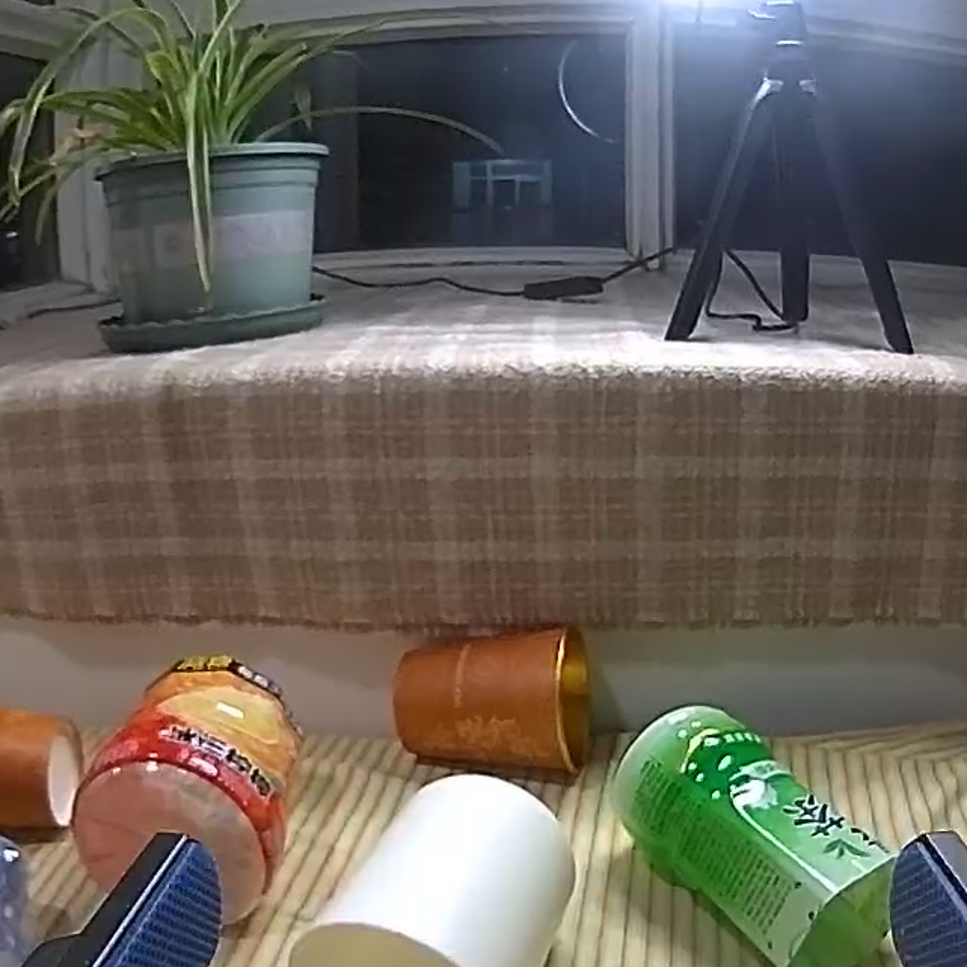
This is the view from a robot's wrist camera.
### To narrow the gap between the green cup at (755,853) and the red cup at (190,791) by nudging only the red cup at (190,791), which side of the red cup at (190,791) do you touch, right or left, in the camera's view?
left

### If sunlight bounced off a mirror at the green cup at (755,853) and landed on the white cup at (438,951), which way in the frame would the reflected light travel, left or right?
left

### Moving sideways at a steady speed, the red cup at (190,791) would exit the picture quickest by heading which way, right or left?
left

